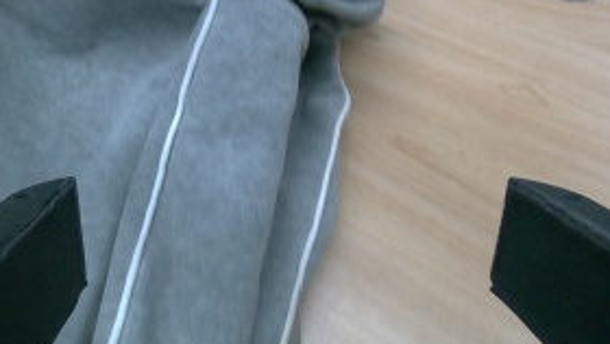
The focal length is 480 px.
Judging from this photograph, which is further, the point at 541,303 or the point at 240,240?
the point at 240,240

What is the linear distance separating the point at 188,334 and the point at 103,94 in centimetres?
10.7

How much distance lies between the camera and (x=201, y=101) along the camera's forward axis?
168 millimetres

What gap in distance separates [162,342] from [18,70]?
0.124 meters

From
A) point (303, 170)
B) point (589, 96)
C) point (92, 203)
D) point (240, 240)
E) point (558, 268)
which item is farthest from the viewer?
point (589, 96)

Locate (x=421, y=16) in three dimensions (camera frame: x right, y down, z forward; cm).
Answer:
(6.1, -8.3, 26.0)

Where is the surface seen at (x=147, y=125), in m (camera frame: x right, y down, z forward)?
(-0.062, -0.018, 0.179)

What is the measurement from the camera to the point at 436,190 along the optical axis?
0.206 m

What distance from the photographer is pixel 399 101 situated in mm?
229

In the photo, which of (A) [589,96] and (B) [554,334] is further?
(A) [589,96]

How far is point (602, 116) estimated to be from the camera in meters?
0.231

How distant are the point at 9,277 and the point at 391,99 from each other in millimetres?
192

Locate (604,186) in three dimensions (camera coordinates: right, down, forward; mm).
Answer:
(123, 6, 212)

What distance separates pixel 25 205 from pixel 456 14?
242 mm

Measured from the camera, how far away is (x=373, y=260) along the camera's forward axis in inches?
7.42

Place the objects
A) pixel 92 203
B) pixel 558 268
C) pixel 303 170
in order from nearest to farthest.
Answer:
1. pixel 558 268
2. pixel 92 203
3. pixel 303 170

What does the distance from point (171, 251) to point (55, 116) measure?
8.4cm

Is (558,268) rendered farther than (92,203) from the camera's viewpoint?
No

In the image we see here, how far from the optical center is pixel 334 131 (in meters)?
0.201

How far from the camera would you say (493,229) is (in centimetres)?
19.8

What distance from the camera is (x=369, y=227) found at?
0.641ft

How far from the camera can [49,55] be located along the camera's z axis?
0.606 feet

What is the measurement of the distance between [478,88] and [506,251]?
169 mm
